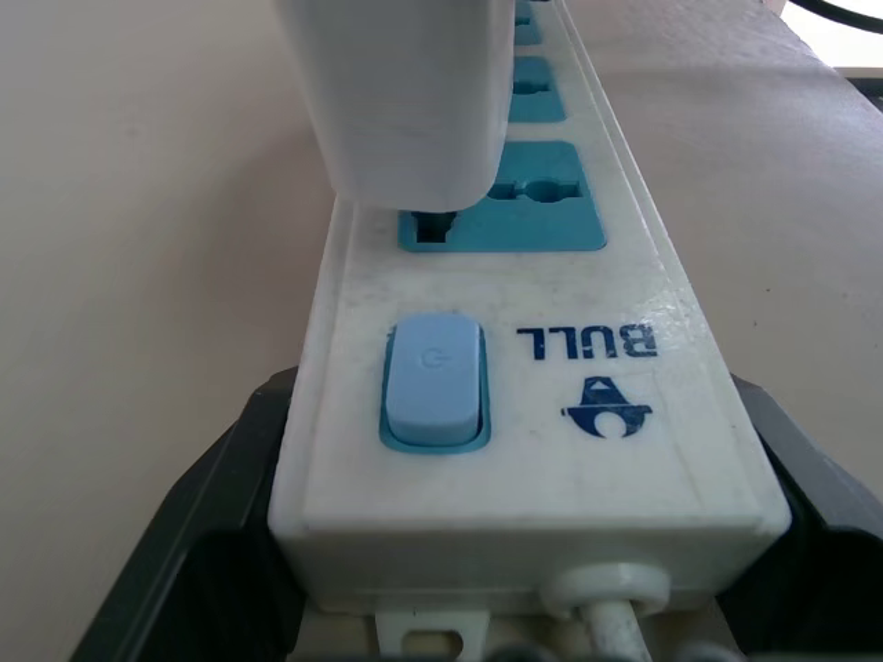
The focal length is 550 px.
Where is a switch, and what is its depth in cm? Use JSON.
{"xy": [433, 382], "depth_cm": 6.6}
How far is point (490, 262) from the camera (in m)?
0.082
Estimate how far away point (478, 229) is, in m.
0.086
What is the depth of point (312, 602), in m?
0.072
